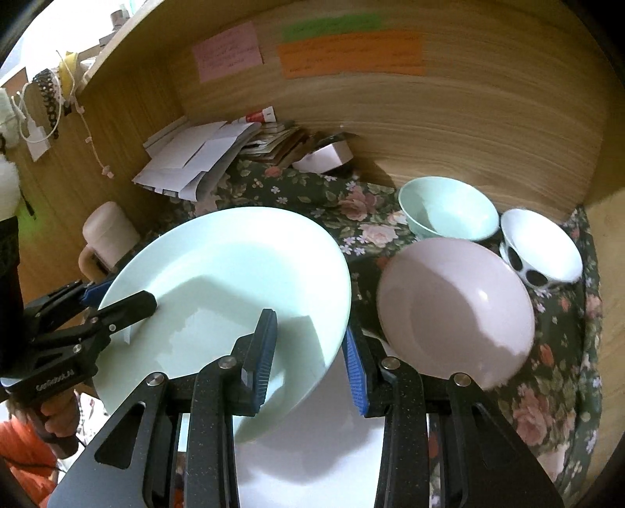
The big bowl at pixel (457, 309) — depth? 8.4 in
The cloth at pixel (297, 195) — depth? 12.7 in
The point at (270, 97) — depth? 13.1 in
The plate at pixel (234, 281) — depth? 6.1 in
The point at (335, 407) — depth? 7.2 in
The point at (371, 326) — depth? 9.1 in
